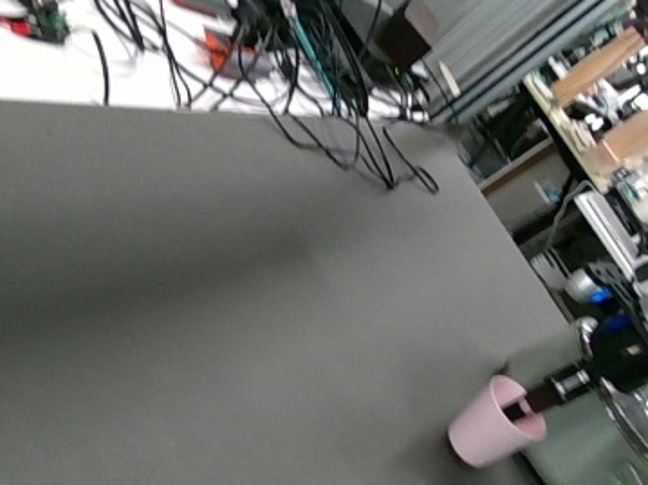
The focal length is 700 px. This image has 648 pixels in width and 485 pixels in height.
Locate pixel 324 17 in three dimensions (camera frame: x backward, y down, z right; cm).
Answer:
(-106.7, -33.2, -0.1)

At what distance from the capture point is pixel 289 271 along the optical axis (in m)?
0.738

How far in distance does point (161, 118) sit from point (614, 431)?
0.629m

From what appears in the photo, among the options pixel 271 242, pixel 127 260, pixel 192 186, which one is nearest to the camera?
pixel 127 260

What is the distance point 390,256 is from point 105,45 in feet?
1.446

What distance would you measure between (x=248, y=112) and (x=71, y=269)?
16.28 inches

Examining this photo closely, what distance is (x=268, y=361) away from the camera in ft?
2.042

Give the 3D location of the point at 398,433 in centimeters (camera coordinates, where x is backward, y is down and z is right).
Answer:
(-71.1, 19.8, 7.6)

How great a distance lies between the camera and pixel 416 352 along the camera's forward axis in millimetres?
843

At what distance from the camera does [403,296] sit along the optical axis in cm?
90.5

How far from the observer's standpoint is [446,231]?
1.158 m

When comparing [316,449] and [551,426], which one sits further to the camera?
[551,426]

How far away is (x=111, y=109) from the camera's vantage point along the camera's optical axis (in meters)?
0.667

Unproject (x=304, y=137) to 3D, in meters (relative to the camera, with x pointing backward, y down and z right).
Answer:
(-0.948, -0.138, -0.027)

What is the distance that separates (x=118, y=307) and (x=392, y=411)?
332 millimetres

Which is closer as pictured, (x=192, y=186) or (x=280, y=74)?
(x=192, y=186)

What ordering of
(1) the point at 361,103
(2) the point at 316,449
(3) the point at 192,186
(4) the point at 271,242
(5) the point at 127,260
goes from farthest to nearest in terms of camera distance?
(1) the point at 361,103, (4) the point at 271,242, (3) the point at 192,186, (2) the point at 316,449, (5) the point at 127,260

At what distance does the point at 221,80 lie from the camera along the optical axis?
0.869 meters

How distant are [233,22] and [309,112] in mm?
158

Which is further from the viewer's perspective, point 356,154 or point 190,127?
point 356,154

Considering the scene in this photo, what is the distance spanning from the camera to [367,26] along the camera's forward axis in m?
1.315

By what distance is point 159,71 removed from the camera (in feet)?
2.577

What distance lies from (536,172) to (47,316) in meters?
2.806
